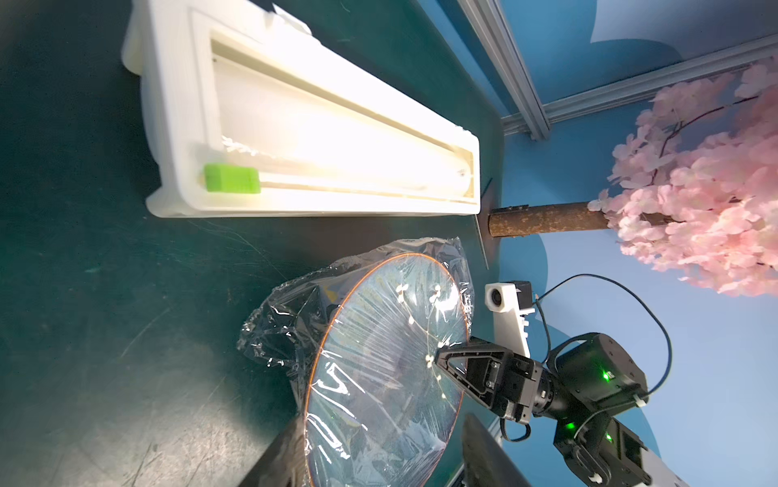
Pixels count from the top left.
Input: From the wrist cam's point of view, where is the green slider relative to the gripper's aim, horizontally and vertically? [m]
Output: left 0.068m, up 0.061m
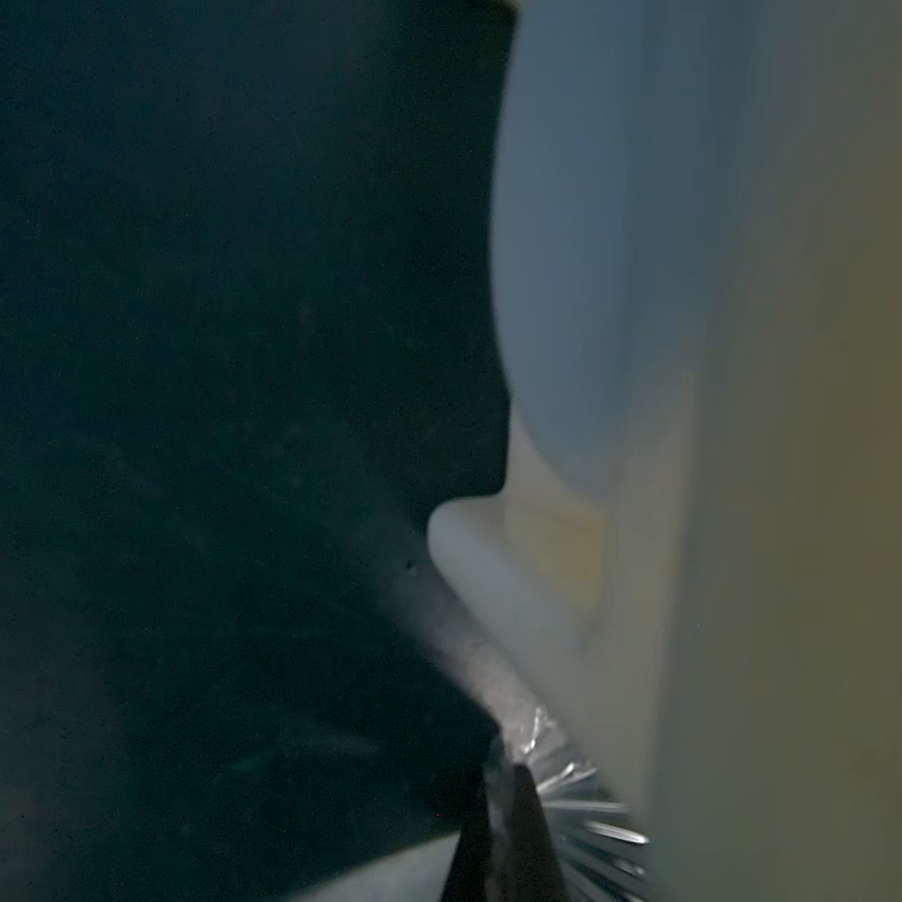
Input: From the wrist cam's point of view, where is the plastic wrap @ (572, 789) relative to the gripper's aim, horizontally and vertically? [m]
Output: right 0.013m, down 0.007m
